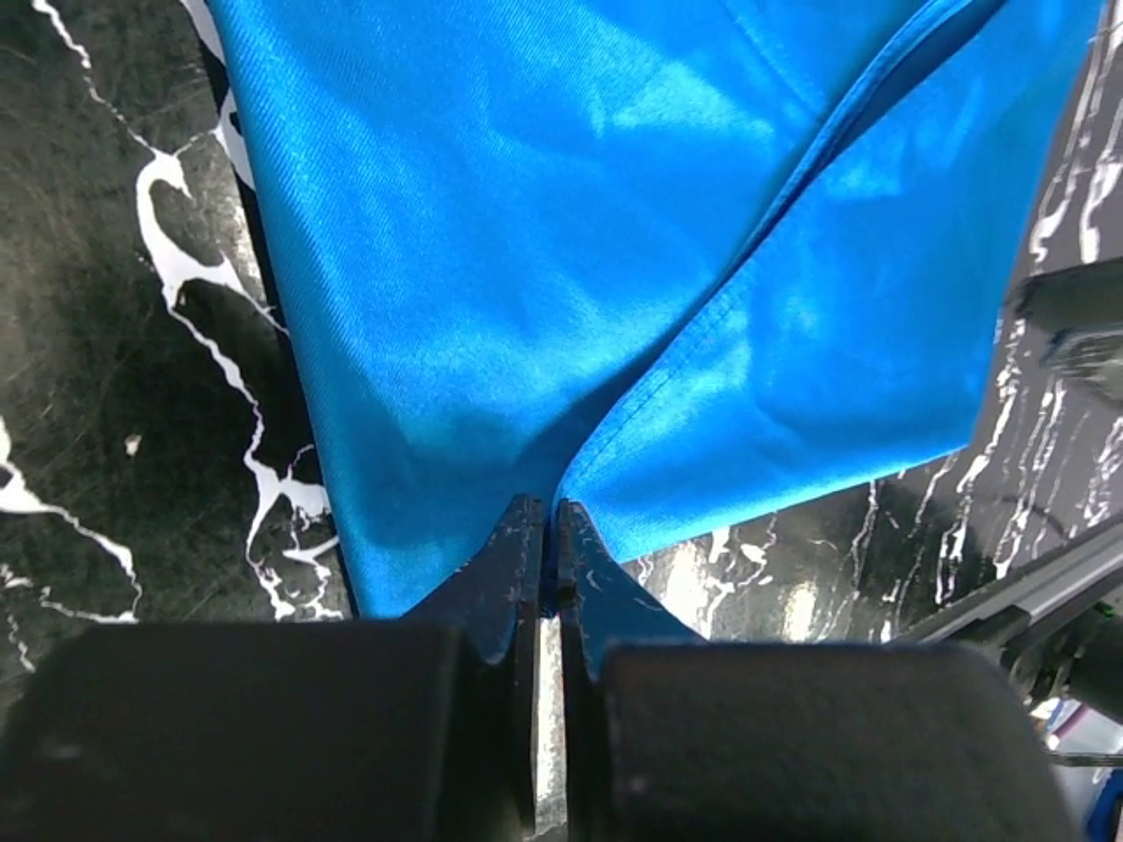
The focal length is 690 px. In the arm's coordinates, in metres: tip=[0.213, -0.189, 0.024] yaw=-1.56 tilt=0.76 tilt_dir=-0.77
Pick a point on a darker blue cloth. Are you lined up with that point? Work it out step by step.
Darker blue cloth: at (653, 262)
Where the gripper would land if lowered vertically: (555, 516)
Offset right in the picture ≈ 0.032 m
Offset up in the picture ≈ 0.052 m
Picture right, in the arm's axes = (cos(yaw), sin(yaw)) = (cos(-1.56), sin(-1.56)) = (0.011, -1.000)
Picture up, in the arm's axes = (-sin(yaw), cos(yaw)) = (1.000, 0.011)
Move = offset right × picture right + offset up × picture up = 0.032 × (0.011, -1.000) + 0.052 × (1.000, 0.011) = (0.052, -0.031) m
Target = tip + move = (0.213, -0.189) + (0.052, -0.031) = (0.265, -0.220) m
Distance to move = √(0.052² + (-0.031)²) = 0.061 m
Lined up (within 0.02 m)? 0.061 ≥ 0.02, so no
